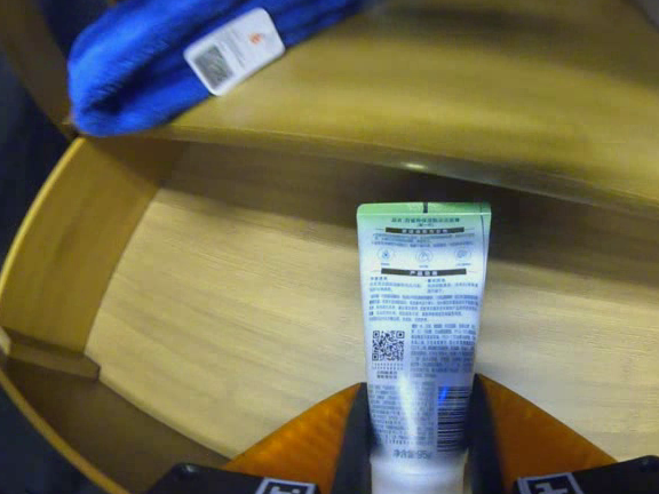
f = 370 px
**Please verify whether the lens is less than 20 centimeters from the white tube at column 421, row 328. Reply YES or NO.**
YES

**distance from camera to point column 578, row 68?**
approximately 14.0 centimeters

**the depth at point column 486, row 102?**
approximately 13.7 centimeters

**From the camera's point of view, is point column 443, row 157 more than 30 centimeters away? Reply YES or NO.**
NO

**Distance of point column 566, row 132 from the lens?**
approximately 12.0 centimeters

